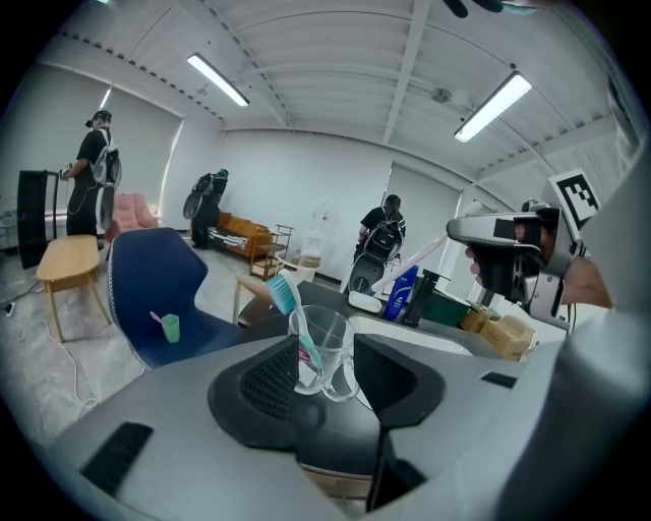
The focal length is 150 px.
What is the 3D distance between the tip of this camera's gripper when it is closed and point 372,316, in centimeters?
37.7

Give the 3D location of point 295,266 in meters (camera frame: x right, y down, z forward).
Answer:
(-0.370, 0.081, 1.757)

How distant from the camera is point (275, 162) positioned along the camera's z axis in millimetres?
2738

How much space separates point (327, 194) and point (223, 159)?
9.043 ft

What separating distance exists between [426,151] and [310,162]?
2.152 m

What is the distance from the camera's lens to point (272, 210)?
2.905 metres

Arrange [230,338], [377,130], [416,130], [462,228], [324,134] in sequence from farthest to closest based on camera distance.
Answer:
[324,134]
[377,130]
[416,130]
[230,338]
[462,228]

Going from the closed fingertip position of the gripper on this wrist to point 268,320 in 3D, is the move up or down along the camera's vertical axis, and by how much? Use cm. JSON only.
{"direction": "down", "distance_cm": 8.0}

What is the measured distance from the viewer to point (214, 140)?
266.3cm

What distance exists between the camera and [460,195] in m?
2.408

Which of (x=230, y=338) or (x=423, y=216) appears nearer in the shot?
(x=230, y=338)

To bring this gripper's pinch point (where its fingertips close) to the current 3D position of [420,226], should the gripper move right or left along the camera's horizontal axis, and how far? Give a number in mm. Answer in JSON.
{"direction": "right", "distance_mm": 1780}

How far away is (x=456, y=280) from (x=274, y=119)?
4855 millimetres

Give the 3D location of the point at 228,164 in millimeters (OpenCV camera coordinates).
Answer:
(-2299, -2204, 2876)

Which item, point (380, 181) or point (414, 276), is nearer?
point (414, 276)

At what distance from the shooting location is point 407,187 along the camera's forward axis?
101.24 inches

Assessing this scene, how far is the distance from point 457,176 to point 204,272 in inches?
154.87

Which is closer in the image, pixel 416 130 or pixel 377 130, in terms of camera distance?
pixel 416 130

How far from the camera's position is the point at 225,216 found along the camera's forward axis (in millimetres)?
2856

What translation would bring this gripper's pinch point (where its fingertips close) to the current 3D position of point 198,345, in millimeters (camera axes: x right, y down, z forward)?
(-499, 278, 330)

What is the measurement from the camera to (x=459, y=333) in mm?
468

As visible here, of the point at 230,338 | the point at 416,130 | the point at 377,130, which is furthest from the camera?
the point at 377,130

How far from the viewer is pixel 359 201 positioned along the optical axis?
2655 mm

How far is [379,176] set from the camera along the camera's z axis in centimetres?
252.9

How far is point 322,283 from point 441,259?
2427 mm

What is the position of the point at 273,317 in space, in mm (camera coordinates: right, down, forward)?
(-122, 132, 322)

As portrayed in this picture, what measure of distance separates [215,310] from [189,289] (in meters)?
0.830
